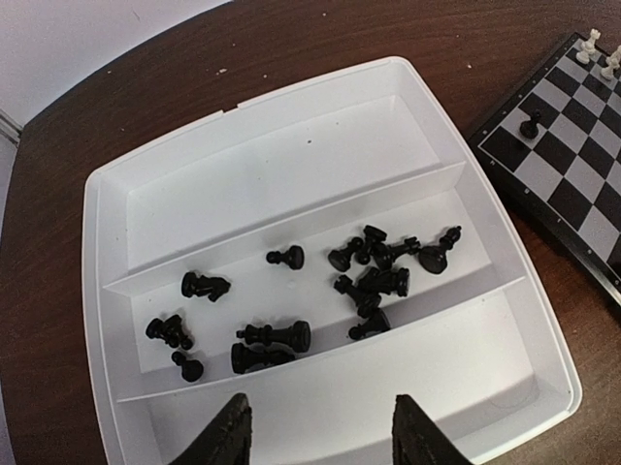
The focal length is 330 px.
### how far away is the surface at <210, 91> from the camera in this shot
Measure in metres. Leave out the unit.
0.297

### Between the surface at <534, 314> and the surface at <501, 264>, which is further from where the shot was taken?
surface at <501, 264>

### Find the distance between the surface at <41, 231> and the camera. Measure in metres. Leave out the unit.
0.274

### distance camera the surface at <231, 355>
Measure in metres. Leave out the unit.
0.183

